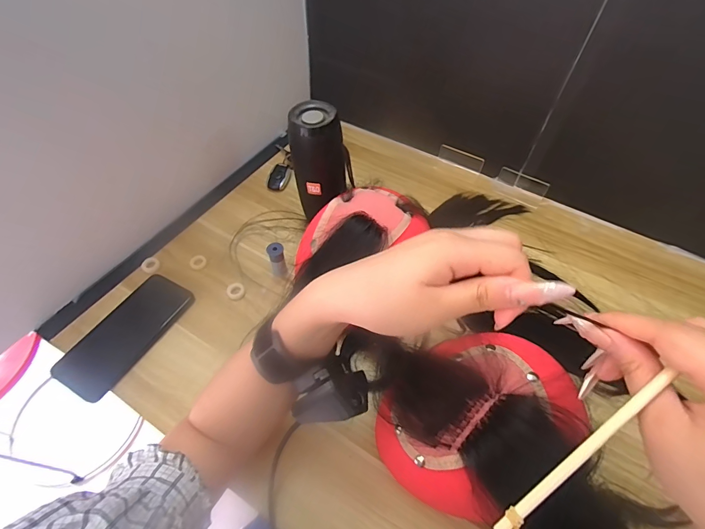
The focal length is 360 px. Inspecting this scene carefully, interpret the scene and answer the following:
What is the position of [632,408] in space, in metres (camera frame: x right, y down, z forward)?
(0.143, 0.073, 0.184)

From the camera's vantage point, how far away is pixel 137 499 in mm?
240

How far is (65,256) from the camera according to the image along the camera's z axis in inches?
17.01

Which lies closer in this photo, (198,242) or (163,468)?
(163,468)

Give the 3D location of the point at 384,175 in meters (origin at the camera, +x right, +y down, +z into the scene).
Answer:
(0.057, -0.157, 0.635)

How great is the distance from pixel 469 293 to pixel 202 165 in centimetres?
50.2

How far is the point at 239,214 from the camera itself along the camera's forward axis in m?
0.580

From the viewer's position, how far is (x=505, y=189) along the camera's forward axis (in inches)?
24.81

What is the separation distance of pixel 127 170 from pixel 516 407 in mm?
484

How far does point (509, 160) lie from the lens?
61.1 cm

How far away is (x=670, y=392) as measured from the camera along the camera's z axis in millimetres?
183

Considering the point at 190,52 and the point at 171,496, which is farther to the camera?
the point at 190,52

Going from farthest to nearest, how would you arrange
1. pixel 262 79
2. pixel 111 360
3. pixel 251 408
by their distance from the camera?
pixel 262 79, pixel 111 360, pixel 251 408

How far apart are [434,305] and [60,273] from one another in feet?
1.541

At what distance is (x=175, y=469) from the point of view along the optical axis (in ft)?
0.903

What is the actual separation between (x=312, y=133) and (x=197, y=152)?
21.0 cm

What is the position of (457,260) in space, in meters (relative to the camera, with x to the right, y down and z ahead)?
(0.059, -0.002, 0.204)

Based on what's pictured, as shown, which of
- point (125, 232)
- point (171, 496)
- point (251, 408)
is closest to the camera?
point (171, 496)

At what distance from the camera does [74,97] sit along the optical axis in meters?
0.299

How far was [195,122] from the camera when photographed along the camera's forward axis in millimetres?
507

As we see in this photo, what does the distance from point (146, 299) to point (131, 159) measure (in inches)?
7.02

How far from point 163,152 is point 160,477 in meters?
0.387

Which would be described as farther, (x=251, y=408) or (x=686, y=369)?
(x=251, y=408)
